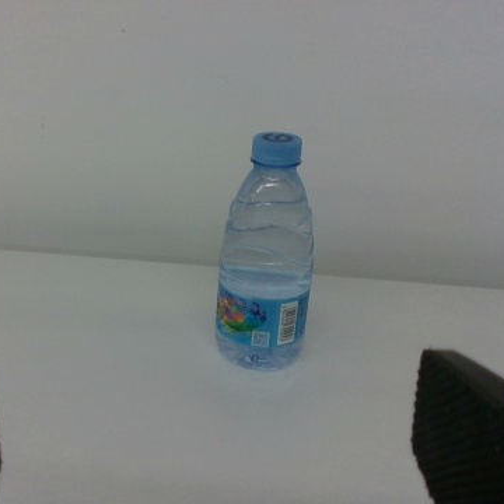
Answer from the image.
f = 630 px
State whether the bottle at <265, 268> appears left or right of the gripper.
Right

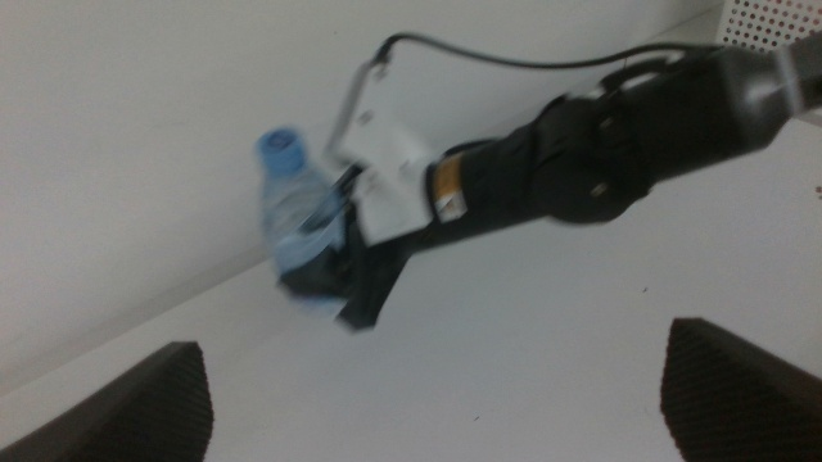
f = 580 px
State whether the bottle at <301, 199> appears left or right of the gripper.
Left

